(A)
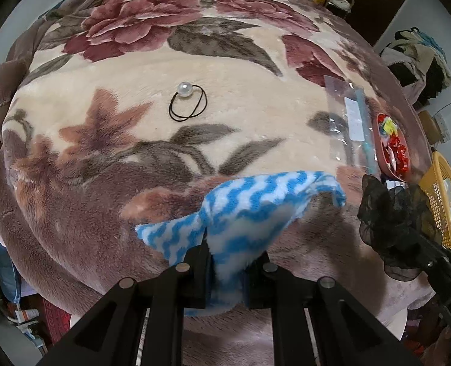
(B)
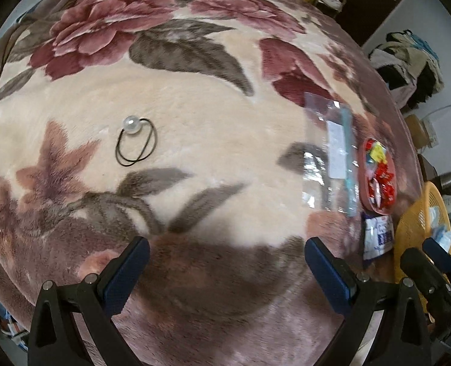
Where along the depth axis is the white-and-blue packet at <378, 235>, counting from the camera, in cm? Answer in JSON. {"answer_cm": 22.2}
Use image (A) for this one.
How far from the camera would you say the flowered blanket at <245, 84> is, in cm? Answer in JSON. {"answer_cm": 26.7}
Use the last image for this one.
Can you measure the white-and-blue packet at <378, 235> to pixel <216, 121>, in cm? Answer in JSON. {"answer_cm": 31.3}
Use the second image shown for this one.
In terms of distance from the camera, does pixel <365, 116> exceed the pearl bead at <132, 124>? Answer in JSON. {"answer": true}
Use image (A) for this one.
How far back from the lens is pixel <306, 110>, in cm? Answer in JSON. {"answer_cm": 26.2}
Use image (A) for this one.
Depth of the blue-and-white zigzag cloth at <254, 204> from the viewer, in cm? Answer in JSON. {"answer_cm": 8.0}
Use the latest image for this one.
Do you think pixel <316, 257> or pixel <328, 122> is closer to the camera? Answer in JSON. {"answer": "pixel <316, 257>"}
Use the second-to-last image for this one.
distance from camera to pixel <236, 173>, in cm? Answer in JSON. {"answer_cm": 23.0}
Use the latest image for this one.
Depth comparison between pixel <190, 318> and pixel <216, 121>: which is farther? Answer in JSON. {"answer": "pixel <216, 121>"}
